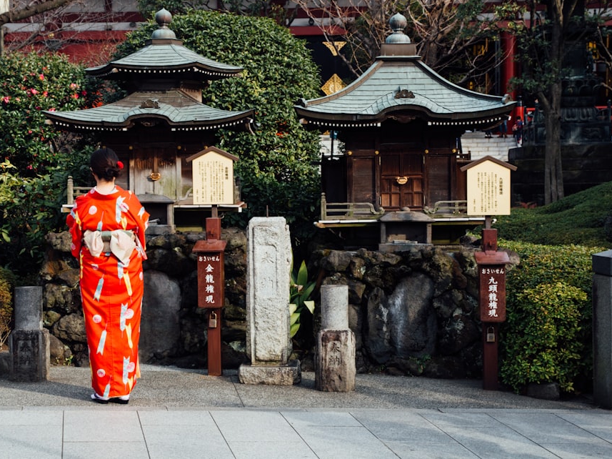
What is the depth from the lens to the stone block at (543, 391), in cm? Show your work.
Opposite edges: (526, 391), (559, 391)
True size across the view ≈ 34.7 cm
Apparent size = 559 − 526 = 33 px
Focal length ≈ 800 px
Depth = focal length × true size ÷ apparent size = 800 × 34.7 ÷ 33 = 841.2 cm
